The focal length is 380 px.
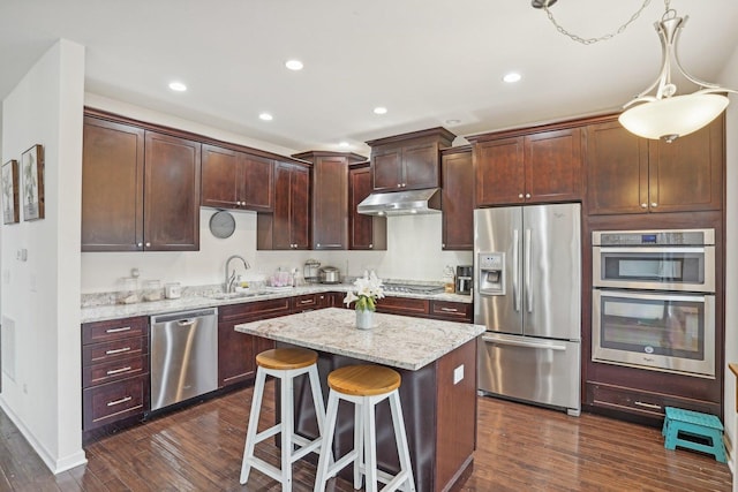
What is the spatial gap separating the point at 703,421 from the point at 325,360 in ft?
9.00

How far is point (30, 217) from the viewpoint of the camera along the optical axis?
2836mm

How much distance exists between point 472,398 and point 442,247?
215 cm

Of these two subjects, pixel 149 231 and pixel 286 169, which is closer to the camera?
pixel 149 231

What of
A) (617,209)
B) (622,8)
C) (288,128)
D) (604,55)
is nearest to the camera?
(622,8)

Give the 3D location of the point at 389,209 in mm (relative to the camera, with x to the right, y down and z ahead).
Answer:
(235, -429, 4461)

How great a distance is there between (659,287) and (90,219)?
181 inches

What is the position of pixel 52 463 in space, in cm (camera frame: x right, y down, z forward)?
(-208, 143, 253)

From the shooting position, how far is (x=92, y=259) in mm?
3430

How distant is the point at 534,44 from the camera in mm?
2541

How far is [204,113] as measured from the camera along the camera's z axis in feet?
12.8

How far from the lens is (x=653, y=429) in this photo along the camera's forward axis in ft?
10.1

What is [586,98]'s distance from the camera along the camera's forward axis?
344 centimetres

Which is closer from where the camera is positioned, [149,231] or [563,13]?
[563,13]

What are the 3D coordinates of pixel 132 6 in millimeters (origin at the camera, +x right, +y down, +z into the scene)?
(-1334, -1350, 2160)

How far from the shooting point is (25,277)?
2955mm

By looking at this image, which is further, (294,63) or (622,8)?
(294,63)

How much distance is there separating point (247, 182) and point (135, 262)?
1.40m

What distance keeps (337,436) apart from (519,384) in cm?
194

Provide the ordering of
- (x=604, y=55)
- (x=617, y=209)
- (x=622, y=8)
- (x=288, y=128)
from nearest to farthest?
(x=622, y=8)
(x=604, y=55)
(x=617, y=209)
(x=288, y=128)

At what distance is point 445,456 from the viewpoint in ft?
7.17

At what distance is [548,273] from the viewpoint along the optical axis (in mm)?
3447

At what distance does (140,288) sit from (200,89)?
195 cm
